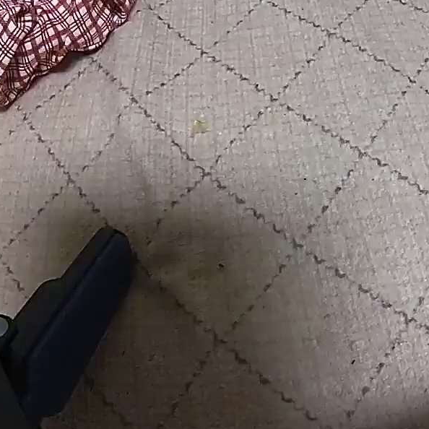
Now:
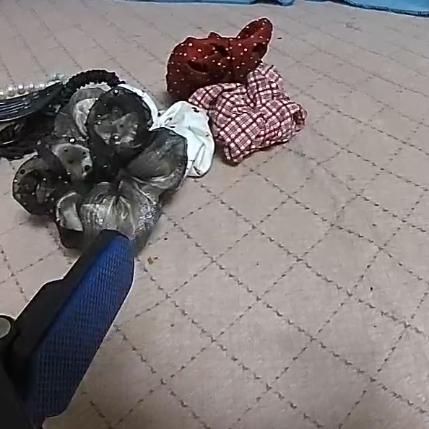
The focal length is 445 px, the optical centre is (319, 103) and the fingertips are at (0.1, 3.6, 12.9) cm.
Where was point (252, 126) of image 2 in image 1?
[2, 40]
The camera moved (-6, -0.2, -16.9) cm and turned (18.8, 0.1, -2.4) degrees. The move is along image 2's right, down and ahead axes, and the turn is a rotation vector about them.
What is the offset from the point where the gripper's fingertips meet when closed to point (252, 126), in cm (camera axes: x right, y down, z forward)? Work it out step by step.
Match in image 1: (2, 40)
Lens distortion: too large to triangulate
Depth ≈ 28.9 cm
Right of the camera = (x − centre x) × depth / focal length = (252 − 319) × 28.9 / 445 = -4.4 cm
Down from the camera = (y − centre y) × depth / focal length = (126 − 103) × 28.9 / 445 = 1.5 cm
Offset = (right, down, depth) − fingertips = (-4.4, 1.5, 28.9) − (0.1, 3.6, 12.9) = (-4.5, -2.1, 16.0) cm
If I closed now, would that point be between the fingertips? no
